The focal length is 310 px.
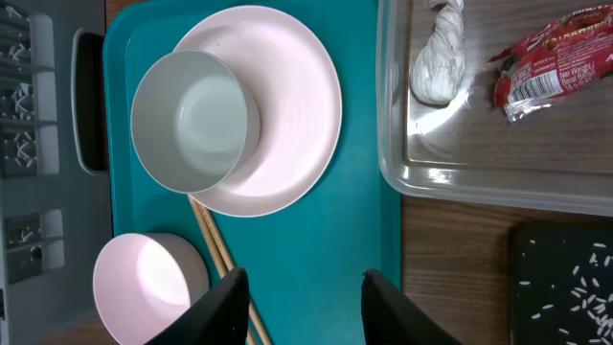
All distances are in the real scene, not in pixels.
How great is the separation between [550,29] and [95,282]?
43.0 centimetres

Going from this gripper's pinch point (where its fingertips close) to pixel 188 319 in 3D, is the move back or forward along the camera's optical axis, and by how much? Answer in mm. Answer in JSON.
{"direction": "back", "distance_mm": 32}

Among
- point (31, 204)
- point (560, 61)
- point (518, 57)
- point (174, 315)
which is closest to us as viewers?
point (518, 57)

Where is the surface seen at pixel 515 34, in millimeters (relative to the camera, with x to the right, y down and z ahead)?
(157, -102, 228)

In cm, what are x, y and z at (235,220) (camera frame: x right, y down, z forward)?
(-6.8, 4.9, 31.0)

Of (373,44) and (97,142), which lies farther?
(97,142)

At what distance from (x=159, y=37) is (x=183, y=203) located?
17.7cm

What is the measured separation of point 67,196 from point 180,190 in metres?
0.147

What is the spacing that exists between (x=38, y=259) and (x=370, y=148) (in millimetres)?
334

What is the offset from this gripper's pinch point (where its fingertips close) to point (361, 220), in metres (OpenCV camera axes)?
(0.051, 0.008, 0.177)

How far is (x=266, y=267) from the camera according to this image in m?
0.303

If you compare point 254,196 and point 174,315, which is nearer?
point 254,196

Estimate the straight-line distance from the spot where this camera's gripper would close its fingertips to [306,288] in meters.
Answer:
0.211

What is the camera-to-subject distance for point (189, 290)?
0.281 metres

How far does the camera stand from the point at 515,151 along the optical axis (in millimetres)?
234

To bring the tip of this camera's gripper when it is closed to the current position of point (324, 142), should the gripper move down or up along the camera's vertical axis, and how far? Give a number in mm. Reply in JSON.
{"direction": "up", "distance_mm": 60}

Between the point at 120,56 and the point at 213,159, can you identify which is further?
the point at 120,56

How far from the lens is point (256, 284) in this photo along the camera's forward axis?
1.008 ft

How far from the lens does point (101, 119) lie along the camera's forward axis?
351 mm

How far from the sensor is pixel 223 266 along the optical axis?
312 millimetres

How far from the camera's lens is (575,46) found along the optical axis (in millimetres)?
207

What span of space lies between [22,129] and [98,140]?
0.069 m

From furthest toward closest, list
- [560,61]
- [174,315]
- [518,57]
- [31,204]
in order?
[174,315]
[31,204]
[560,61]
[518,57]

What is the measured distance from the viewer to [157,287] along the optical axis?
1.138 feet

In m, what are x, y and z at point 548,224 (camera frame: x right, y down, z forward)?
(0.182, 0.040, 0.229)

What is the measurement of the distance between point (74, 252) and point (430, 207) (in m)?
0.362

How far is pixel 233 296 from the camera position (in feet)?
0.255
